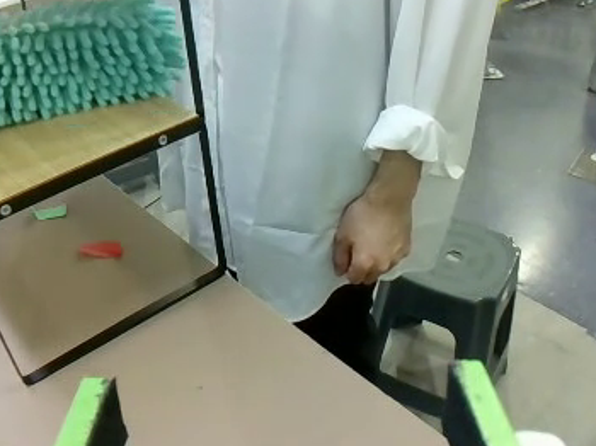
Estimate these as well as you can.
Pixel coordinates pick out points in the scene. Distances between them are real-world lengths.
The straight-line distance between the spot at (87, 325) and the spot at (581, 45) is one hundred forty-four inches.
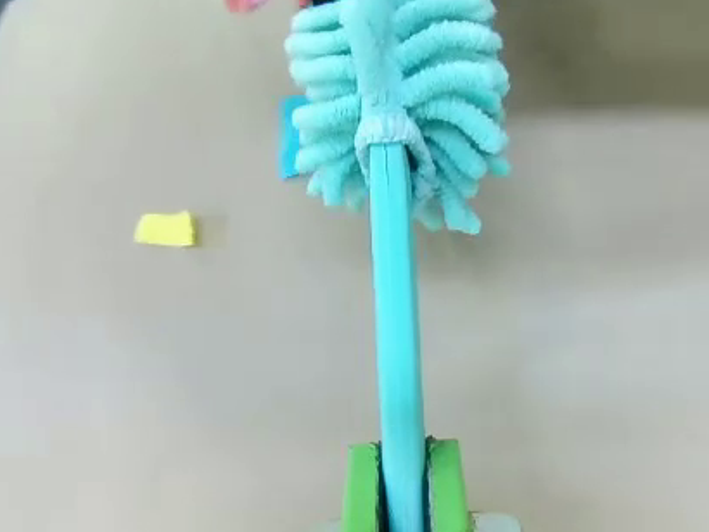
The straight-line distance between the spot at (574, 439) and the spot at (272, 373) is six inches.
